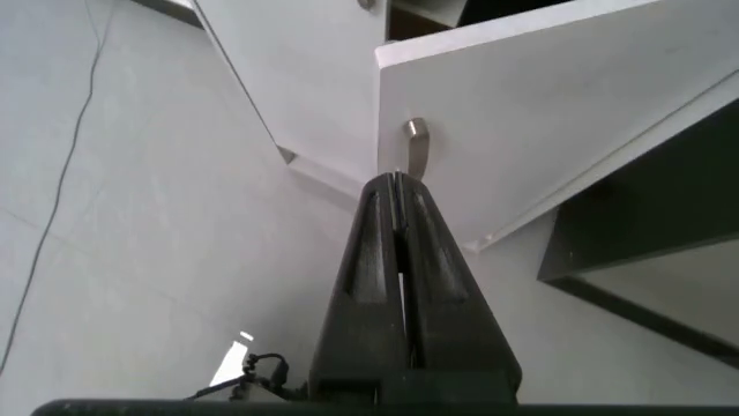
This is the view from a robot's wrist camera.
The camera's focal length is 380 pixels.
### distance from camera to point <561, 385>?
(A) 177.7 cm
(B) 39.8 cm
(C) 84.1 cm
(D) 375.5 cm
C

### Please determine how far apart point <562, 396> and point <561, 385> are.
2.5 cm

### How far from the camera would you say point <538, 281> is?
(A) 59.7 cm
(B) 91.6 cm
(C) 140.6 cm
B

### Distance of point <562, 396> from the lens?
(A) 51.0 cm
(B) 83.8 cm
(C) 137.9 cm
B

